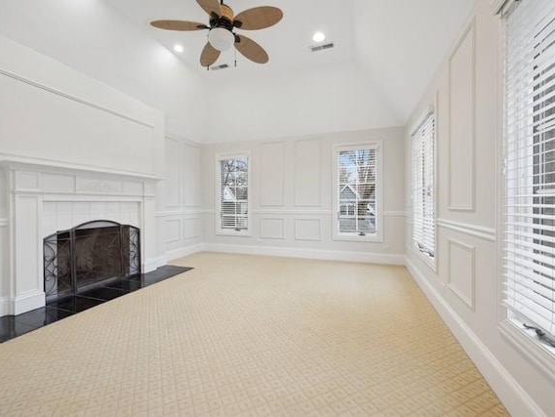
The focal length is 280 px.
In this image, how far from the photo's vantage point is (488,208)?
1.86 meters

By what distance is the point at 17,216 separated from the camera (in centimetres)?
281

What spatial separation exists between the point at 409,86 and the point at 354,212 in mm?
2519

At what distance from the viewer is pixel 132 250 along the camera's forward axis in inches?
174

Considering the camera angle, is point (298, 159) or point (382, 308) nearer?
point (382, 308)

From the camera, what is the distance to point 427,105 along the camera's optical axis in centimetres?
332

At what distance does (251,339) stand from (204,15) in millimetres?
3791

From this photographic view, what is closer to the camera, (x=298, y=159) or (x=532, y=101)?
(x=532, y=101)

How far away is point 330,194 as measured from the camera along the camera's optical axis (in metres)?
5.69

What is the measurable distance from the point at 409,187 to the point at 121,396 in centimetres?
475

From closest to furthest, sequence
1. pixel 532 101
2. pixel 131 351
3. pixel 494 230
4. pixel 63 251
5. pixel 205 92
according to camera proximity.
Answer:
pixel 532 101, pixel 494 230, pixel 131 351, pixel 63 251, pixel 205 92

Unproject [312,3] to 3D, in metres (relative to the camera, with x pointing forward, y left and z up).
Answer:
(3.31, -0.41, 2.44)

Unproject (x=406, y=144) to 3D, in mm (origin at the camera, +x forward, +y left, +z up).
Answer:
(5049, -2314, 1162)

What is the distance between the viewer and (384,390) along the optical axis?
5.62 feet

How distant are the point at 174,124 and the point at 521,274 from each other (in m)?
5.50

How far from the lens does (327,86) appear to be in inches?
195

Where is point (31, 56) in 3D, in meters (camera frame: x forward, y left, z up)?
(2.95, 2.67, 1.65)

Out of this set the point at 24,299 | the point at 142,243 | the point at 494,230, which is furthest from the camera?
the point at 142,243

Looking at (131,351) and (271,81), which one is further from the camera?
(271,81)

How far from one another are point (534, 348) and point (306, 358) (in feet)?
4.27

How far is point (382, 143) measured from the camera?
531 cm

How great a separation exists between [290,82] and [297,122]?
0.82 m

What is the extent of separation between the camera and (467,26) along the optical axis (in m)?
2.15
